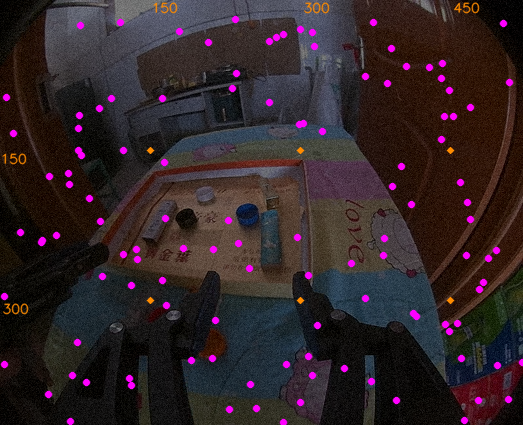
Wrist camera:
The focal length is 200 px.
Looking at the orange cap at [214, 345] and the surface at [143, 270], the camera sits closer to the orange cap at [214, 345].
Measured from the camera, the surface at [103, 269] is 0.24 m away.
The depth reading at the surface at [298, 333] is 0.16 m.
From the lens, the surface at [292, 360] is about 0.15 m away.
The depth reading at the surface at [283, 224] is 0.26 m.
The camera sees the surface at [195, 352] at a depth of 0.06 m.
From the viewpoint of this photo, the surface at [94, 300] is 0.20 m away.
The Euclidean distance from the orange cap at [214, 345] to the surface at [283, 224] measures 0.17 m.
